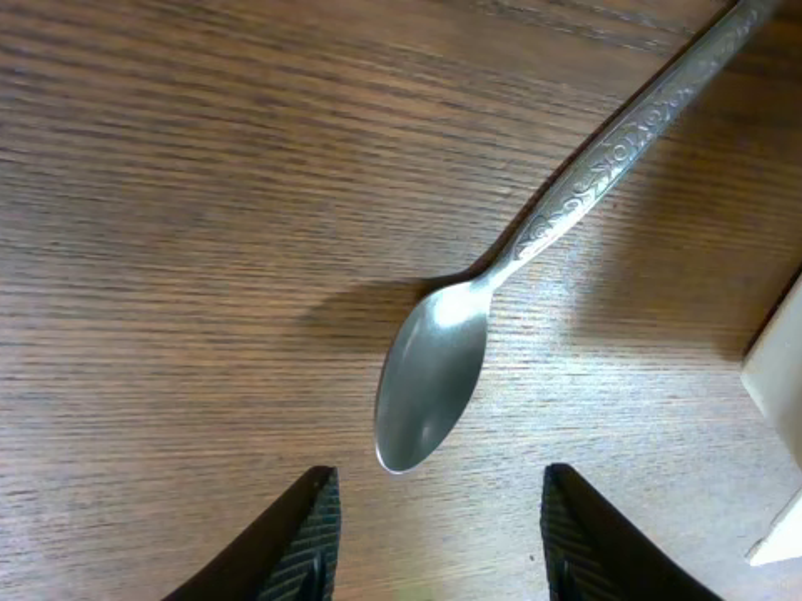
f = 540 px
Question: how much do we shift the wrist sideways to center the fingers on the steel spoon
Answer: 0.2 cm left

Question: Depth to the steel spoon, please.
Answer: 12.9 cm

